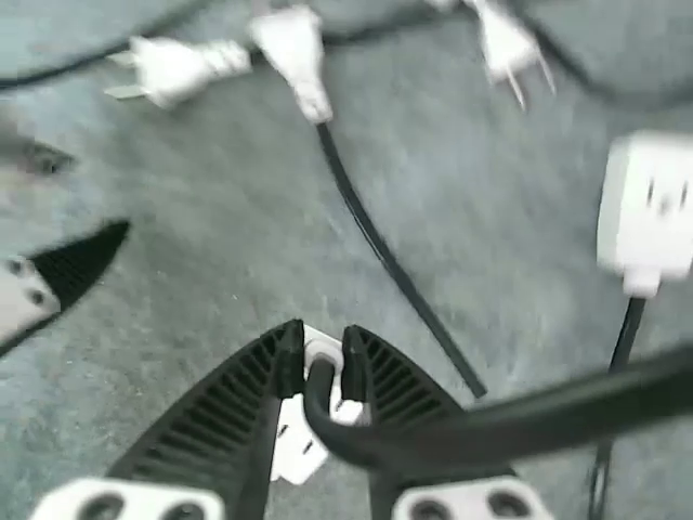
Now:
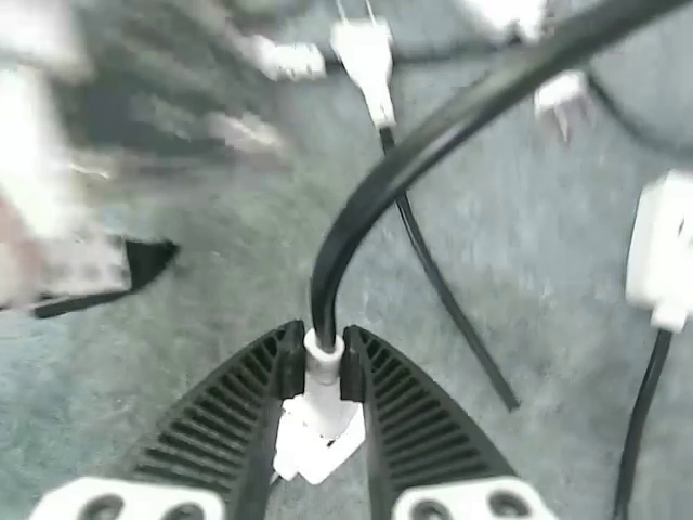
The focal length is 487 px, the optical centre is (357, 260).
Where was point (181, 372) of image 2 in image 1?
[157, 392]
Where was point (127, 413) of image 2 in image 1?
[111, 437]
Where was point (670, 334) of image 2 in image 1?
[643, 300]
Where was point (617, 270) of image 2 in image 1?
[584, 237]
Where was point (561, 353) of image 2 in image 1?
[531, 329]
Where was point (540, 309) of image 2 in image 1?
[506, 287]
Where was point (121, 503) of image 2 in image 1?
on the gripper
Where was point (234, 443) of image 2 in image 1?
on the gripper
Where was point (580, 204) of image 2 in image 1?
[541, 171]
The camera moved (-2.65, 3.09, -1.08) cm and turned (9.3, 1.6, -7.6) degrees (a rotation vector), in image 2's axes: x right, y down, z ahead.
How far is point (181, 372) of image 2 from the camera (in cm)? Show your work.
Match in image 1: (157, 392)
Lens distortion: small
Corrected for the turn = (157, 392) rotated by (-9.3, -1.6, 7.6) degrees = (107, 452)
Parallax in y = 452 - 372 = 80 px
Pixels from centre = 452 - 260 = 192 px
Depth = (focal length * move down - pixels from centre * move ahead) / parallax = (487 * 3.09 - 192 * (-1.08)) / 80 = (1504.83 - (-207.36)) / 80 = 1712.19 / 80 = 21.4 cm
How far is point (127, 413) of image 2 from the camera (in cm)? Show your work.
Match in image 1: (111, 437)
Lens distortion: small
Corrected for the turn = (111, 437) rotated by (-9.3, -1.6, 7.6) degrees = (46, 497)
Parallax in y = 497 - 413 = 84 px
Pixels from centre = 497 - 260 = 237 px
Depth = (focal length * move down - pixels from centre * move ahead) / parallax = (487 * 3.09 - 237 * (-1.08)) / 84 = (1504.83 - (-255.96)) / 84 = 1760.79 / 84 = 21.0 cm
